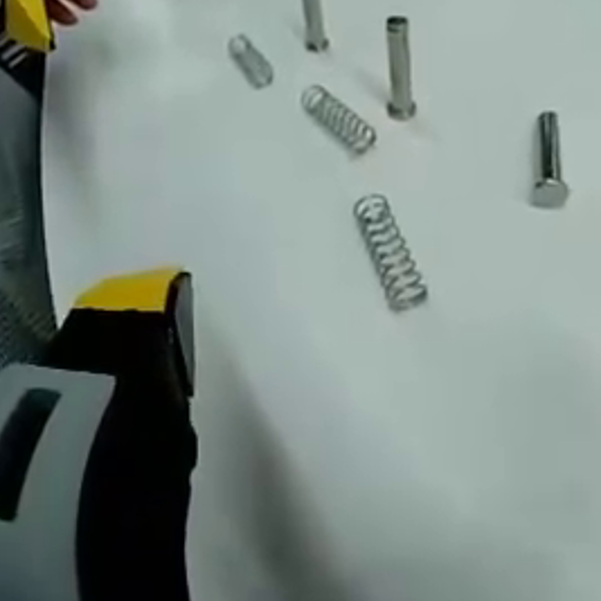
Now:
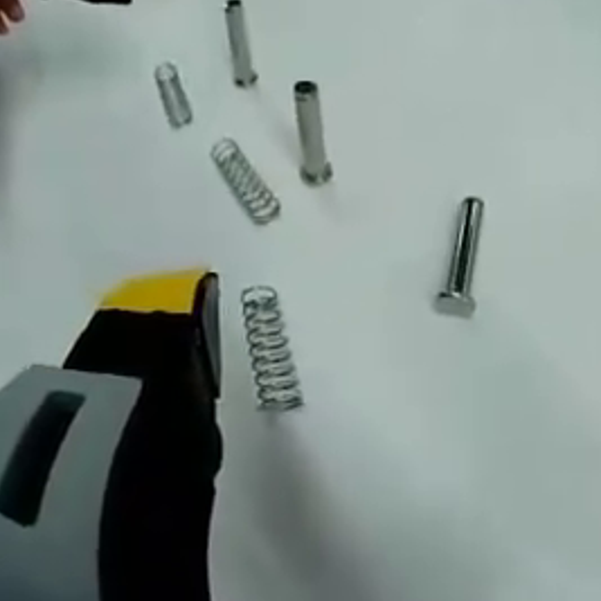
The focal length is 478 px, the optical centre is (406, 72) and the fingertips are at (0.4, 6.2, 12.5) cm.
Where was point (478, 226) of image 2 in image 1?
[557, 132]
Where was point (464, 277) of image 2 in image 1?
[554, 168]
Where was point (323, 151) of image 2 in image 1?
[409, 88]
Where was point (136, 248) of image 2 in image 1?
[233, 195]
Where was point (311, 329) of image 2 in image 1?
[422, 234]
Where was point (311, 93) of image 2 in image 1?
[403, 26]
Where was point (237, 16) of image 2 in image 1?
out of view
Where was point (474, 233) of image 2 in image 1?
[555, 136]
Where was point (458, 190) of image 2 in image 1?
[531, 110]
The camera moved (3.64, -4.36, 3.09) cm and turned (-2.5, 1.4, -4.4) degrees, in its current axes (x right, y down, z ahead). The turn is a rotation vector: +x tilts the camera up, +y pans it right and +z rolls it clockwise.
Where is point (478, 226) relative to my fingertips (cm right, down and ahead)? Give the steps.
Match in image 1: (557, 132)
Lens distortion: small
With the camera's turn undone = (557, 132) rotated by (2.5, -1.4, 4.4) degrees = (539, 121)
Disparity in y = 121 - 226 = -105 px
Pixels from centre = 121 - 72 = 49 px
Depth = (focal length * move down - pixels from centre * move ahead) / disparity = (478 * (-4.36) - 49 * 3.09) / (-105) = (-2084.08 - 151.41) / (-105) = -2235.49 / (-105) = 21.3 cm
Right of the camera ~ 3.3 cm
Down from the camera ~ 7.1 cm
From the fingertips = (right, down, depth) - fingertips = (3.3, 7.1, 21.3) - (0.4, 6.2, 12.5) = (2.9, 0.9, 8.8) cm
Between the fingers? no
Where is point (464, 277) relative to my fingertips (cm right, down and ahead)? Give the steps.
Match in image 1: (554, 168)
Lens distortion: too large to triangulate
Depth ~ 18.7 cm
Right of the camera ~ 2.4 cm
Down from the camera ~ 8.7 cm
From the fingertips = (right, down, depth) - fingertips = (2.4, 8.7, 18.7) - (0.4, 6.2, 12.5) = (2.0, 2.5, 6.2) cm
Between the fingers? no
